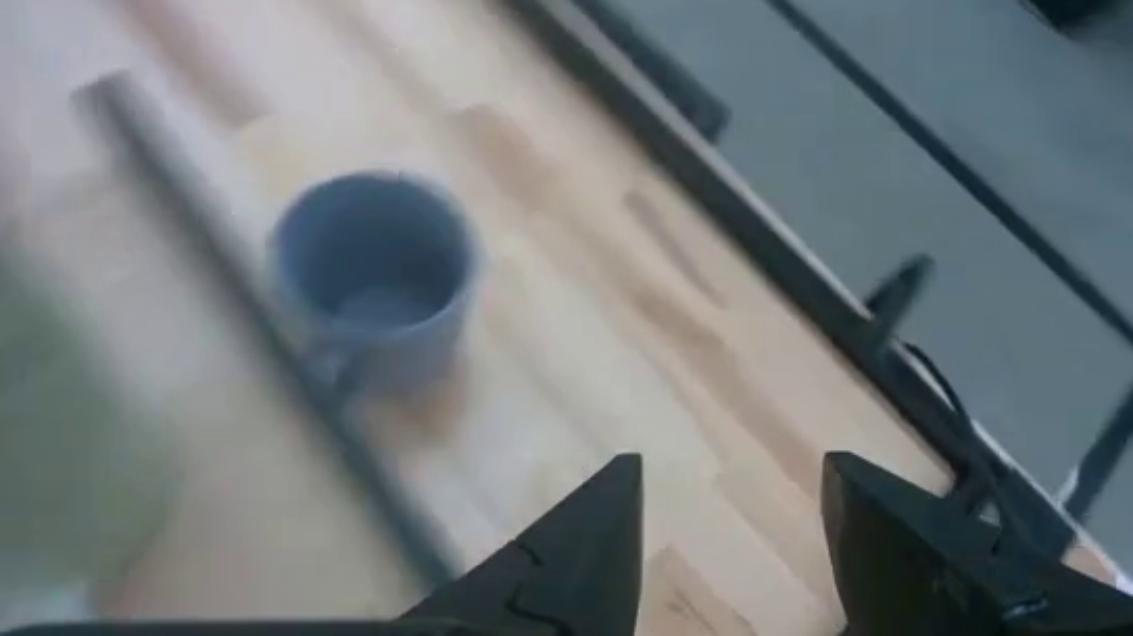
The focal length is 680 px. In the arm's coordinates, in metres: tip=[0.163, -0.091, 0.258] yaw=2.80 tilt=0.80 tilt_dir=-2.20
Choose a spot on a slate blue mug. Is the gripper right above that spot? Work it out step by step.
Slate blue mug: at (376, 253)
Spot straight below the gripper: (541, 592)
Offset right in the image ≈ -0.104 m
Offset up in the image ≈ 0.165 m
Image right, in the arm's axes = (cos(yaw), sin(yaw)) = (cos(2.80), sin(2.80)) = (-0.942, 0.335)
Image up, in the arm's axes = (-sin(yaw), cos(yaw)) = (-0.335, -0.942)
Move = offset right × image right + offset up × image up = -0.104 × (-0.942, 0.335) + 0.165 × (-0.335, -0.942) = (0.043, -0.190) m
Target = tip + move = (0.163, -0.091) + (0.043, -0.190) = (0.206, -0.281) m
Distance to move = √(0.043² + (-0.190)²) = 0.195 m
Lined up (within 0.02 m)? 0.195 ≥ 0.02, so no
